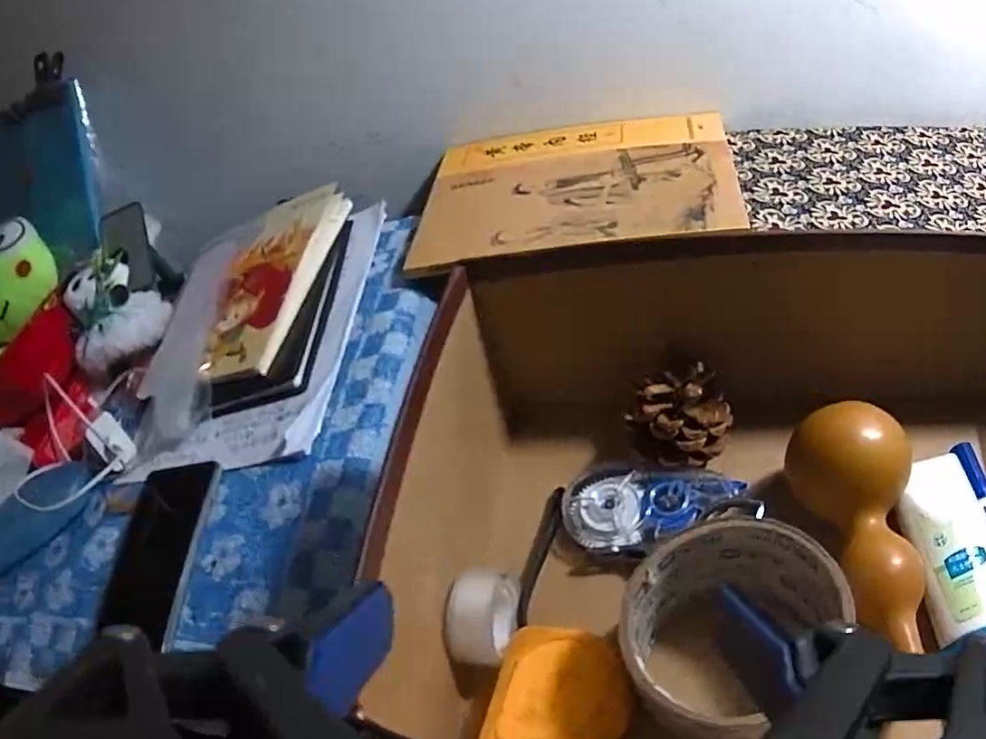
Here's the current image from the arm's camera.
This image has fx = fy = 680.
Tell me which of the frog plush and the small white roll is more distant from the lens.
the frog plush
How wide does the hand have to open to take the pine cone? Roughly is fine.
5 cm
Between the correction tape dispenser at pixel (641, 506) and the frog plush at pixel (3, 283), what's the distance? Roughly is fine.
62 cm
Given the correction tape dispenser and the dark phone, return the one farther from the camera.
the dark phone
